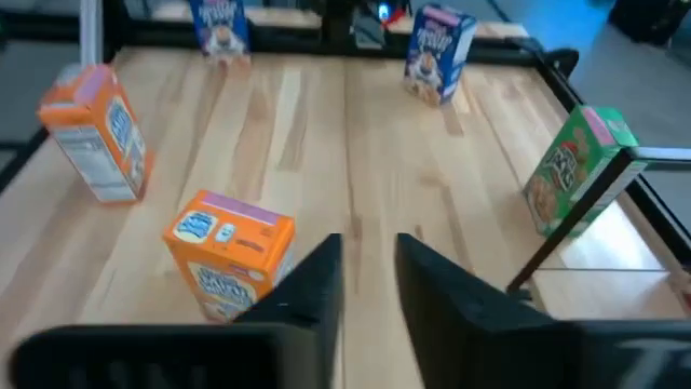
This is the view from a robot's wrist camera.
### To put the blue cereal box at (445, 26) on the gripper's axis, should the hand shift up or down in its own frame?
up

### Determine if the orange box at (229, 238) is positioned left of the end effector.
Yes

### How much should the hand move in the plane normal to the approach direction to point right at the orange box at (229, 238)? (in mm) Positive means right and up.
(-78, -44)

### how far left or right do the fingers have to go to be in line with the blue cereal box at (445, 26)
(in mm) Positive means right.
124

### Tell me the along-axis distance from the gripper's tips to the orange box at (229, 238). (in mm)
93

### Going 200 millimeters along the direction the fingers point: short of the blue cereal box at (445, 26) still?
Yes

